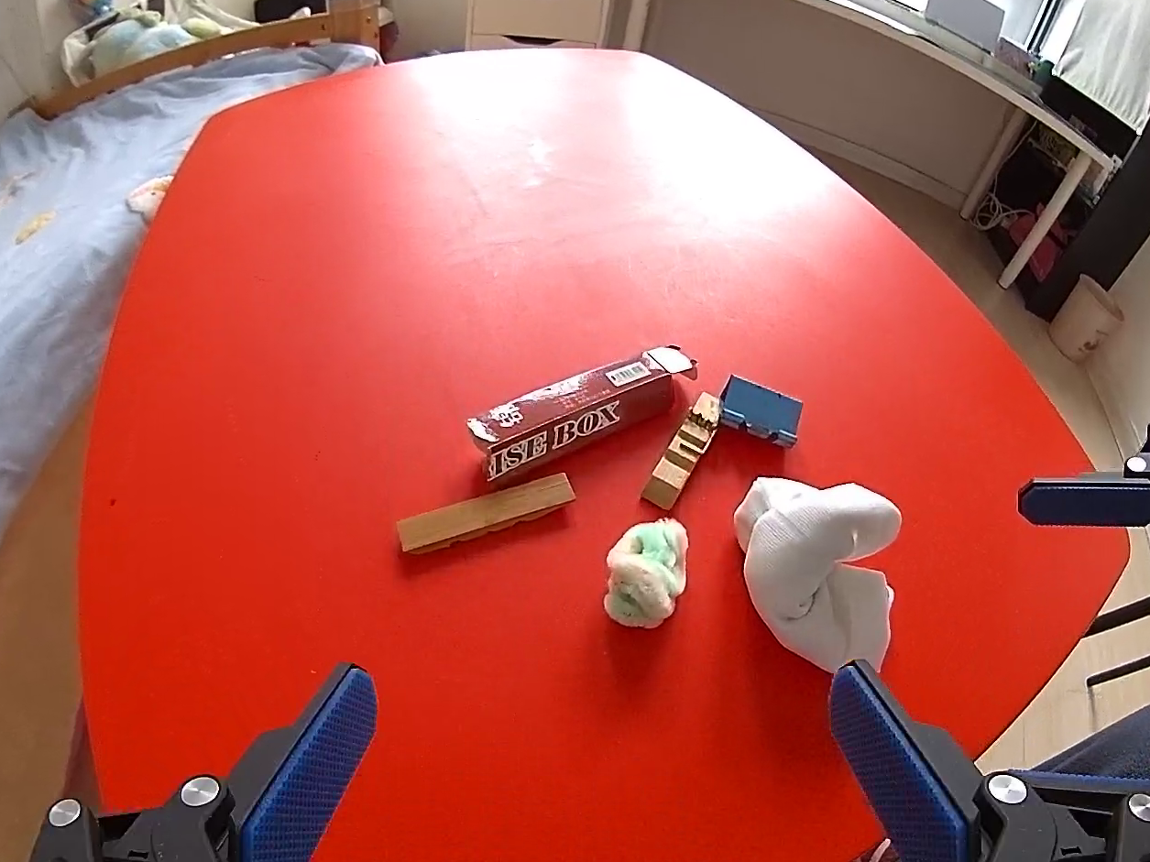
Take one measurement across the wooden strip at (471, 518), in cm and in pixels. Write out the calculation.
Real size ≈ 5.9 cm
Edge pixels: (400, 540), (571, 488)
Size in the image = √((571 - 400)² + (540 - 488)²) = 179 px
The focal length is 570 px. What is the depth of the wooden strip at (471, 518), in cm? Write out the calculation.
Depth = focal length · real size / size in the image = 570 · 5.9 / 179 = 18.8 cm
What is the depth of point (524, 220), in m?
0.276
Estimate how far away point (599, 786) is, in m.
0.147
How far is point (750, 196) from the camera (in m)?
0.327
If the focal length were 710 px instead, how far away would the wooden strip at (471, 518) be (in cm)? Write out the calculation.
Depth = focal length · real size / size in the image = 710 · 5.9 / 179 = 23.4 cm
